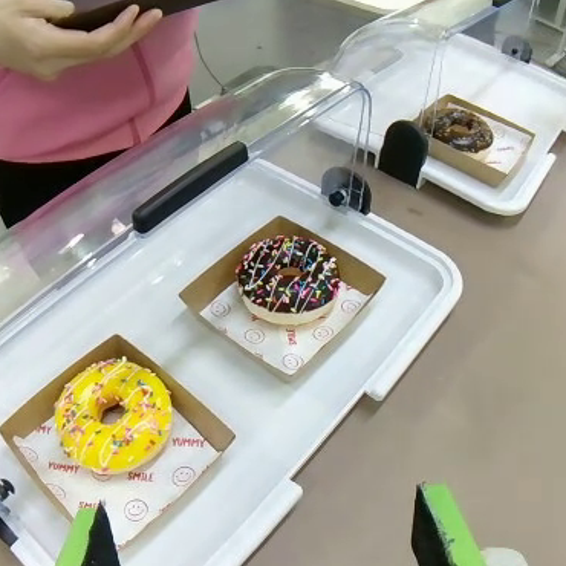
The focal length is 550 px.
1. Turn the picture upside down. Is the sprinkled donut at (286, 276) now to the left or right of the yellow donut at (127, 444)?
left
2. Would 'it's to the left of the yellow donut at (127, 444)' be a correct hint for locating the sprinkled donut at (286, 276) in this photo?
no
